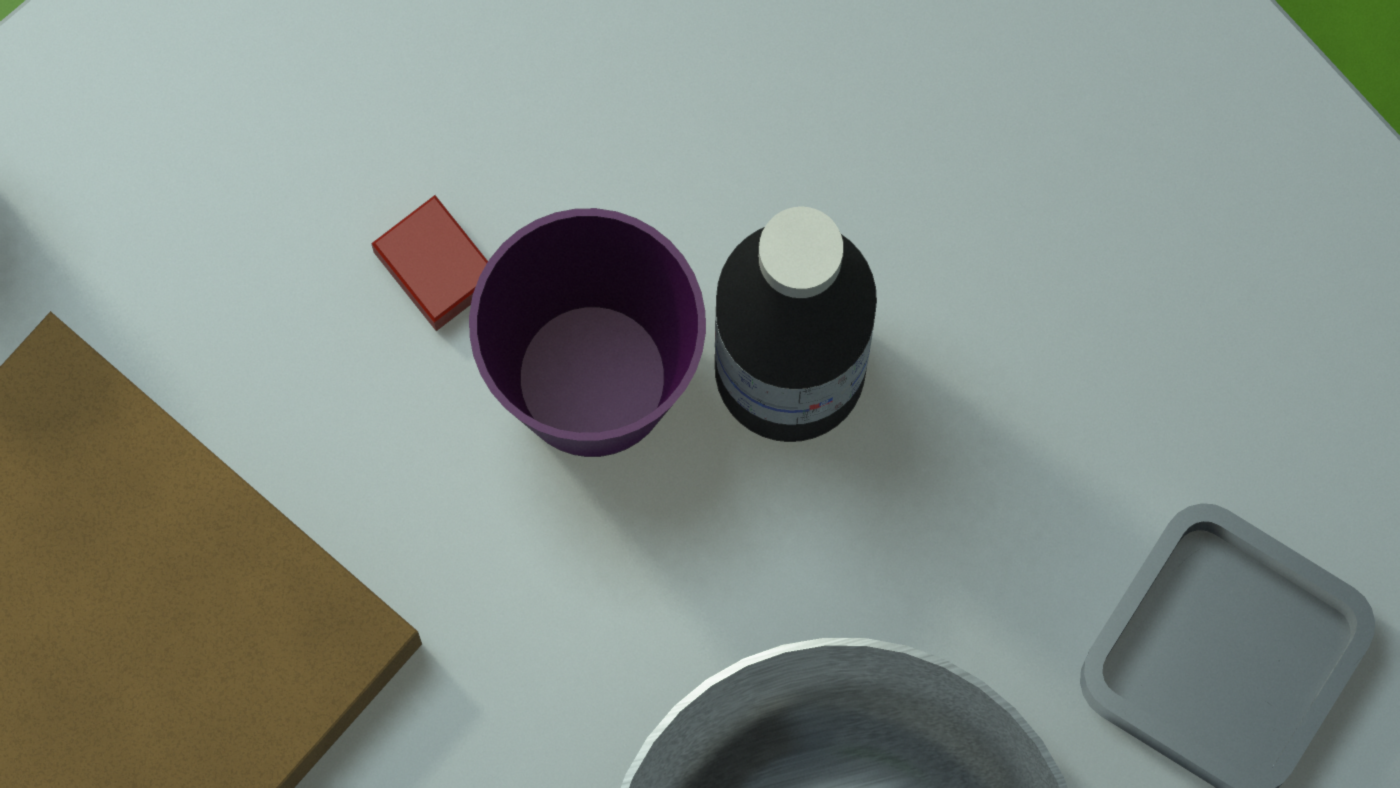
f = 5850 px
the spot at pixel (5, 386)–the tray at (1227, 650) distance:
0.49 meters
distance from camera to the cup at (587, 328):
2.31 meters
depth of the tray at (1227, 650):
2.29 meters
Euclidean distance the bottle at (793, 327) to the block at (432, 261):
0.21 meters
